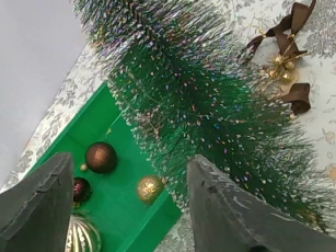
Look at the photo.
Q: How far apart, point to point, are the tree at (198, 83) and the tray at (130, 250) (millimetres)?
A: I get 276 mm.
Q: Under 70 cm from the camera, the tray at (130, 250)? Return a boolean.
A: true
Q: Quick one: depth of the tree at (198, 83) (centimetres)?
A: Somewhere near 28.9 cm.
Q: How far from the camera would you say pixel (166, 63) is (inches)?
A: 11.3 in from the camera.
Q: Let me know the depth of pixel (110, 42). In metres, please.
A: It's 0.285 m away.
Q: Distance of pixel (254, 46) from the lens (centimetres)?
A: I'd say 62.7 cm.
